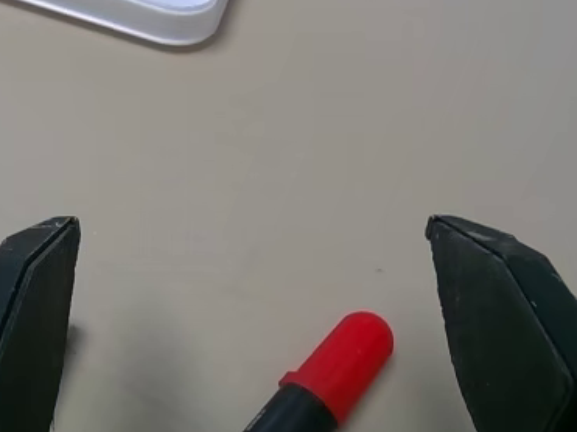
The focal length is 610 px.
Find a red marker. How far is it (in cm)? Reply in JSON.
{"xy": [339, 367], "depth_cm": 15.8}
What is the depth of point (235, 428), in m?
0.159
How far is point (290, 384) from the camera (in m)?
0.156
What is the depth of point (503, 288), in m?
0.092
